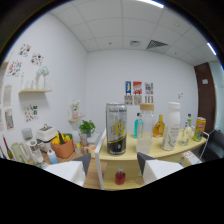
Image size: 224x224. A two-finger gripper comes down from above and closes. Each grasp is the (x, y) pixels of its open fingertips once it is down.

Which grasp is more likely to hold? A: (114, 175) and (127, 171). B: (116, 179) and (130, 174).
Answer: A

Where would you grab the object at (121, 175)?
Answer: [[111, 172], [129, 174]]

